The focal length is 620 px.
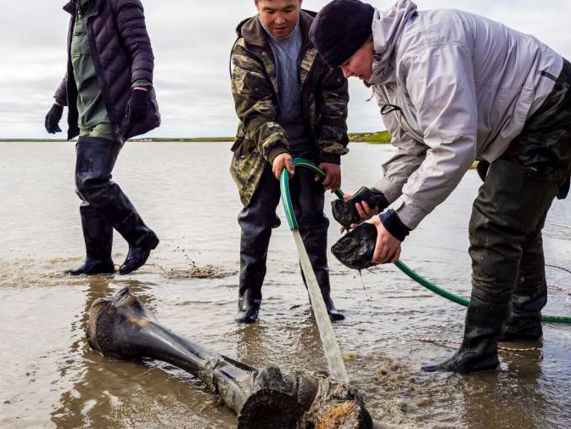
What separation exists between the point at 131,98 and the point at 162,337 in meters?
2.66

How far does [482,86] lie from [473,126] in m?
0.39

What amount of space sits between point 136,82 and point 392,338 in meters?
3.07

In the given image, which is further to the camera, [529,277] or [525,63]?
[529,277]

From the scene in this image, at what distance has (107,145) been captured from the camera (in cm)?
557

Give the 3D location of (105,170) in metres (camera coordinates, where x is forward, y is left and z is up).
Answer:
(5.52, 1.61, 0.40)

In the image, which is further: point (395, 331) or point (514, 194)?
point (395, 331)

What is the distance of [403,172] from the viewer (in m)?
3.87

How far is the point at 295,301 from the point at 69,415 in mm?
2466

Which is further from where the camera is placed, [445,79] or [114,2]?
[114,2]

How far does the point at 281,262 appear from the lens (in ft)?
21.7

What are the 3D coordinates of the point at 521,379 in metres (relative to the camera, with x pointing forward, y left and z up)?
(3.41, -1.26, -0.88)

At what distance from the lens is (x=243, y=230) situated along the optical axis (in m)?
4.59

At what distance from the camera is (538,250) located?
4.00m

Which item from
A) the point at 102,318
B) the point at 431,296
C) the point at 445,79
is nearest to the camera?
the point at 445,79

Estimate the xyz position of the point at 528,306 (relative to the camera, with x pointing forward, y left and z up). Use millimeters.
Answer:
(4067, -1545, -584)

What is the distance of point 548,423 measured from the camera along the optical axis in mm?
2860

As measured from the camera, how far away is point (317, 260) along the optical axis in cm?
460

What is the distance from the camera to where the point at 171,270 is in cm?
626

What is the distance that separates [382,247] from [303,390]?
80 cm

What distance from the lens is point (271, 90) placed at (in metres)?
4.39

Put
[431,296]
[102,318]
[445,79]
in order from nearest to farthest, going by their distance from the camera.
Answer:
[445,79]
[102,318]
[431,296]

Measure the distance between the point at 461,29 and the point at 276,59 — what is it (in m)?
1.63
